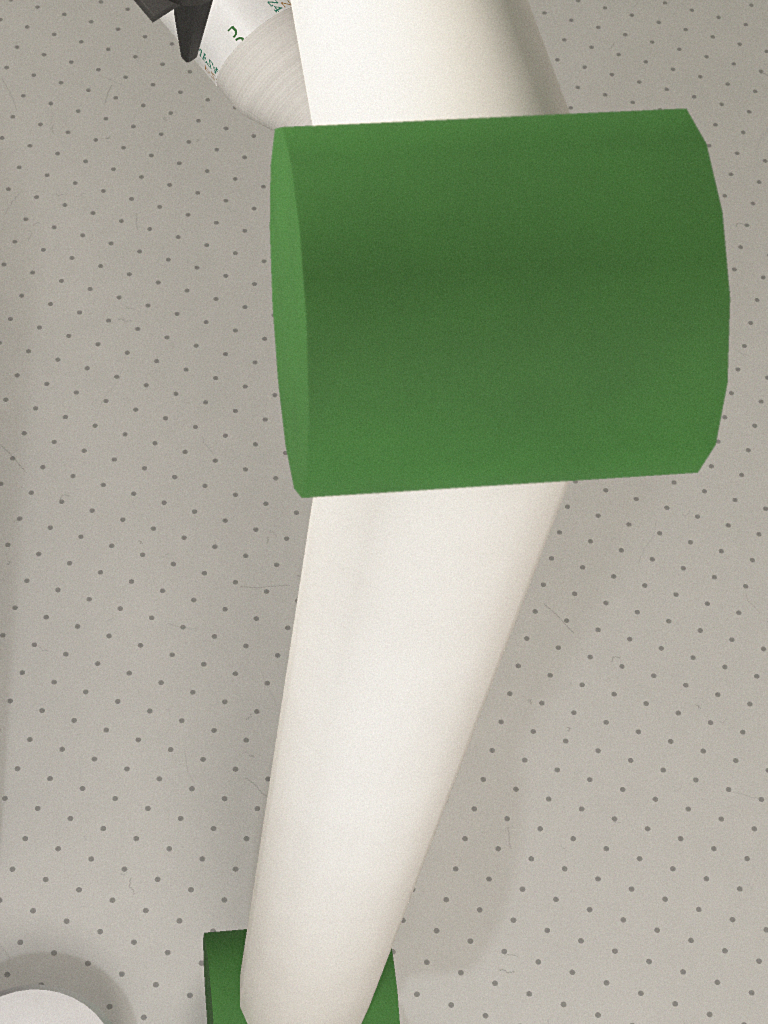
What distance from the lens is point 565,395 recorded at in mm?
458

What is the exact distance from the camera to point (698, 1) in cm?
156.8

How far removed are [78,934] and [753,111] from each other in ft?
2.15

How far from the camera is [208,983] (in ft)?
3.49

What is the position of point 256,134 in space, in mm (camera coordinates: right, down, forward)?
(-75, -222, 1487)

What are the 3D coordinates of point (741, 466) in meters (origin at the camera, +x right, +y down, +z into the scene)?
(0.196, -0.025, 1.386)

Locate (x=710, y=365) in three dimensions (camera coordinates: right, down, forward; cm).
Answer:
(5.9, -2.7, 46.0)

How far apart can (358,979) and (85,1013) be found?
0.28 meters

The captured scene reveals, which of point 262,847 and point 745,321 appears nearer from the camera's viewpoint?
point 262,847

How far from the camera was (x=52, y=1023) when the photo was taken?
1.16 m

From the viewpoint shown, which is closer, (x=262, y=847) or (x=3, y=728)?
(x=262, y=847)

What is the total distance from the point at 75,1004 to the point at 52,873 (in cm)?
8.9

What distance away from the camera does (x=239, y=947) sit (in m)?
1.06

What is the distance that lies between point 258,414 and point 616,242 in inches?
36.78

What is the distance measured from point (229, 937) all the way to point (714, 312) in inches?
26.00

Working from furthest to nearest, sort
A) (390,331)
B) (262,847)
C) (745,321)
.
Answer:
(745,321)
(262,847)
(390,331)

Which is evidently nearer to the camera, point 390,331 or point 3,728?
point 390,331

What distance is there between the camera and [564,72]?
5.017ft

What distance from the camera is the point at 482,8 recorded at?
21.25 inches

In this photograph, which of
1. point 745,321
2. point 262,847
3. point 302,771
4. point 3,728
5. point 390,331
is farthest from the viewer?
point 745,321

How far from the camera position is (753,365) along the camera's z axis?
1423 millimetres

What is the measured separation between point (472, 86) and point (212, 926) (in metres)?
0.78

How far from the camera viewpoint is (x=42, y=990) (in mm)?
1163
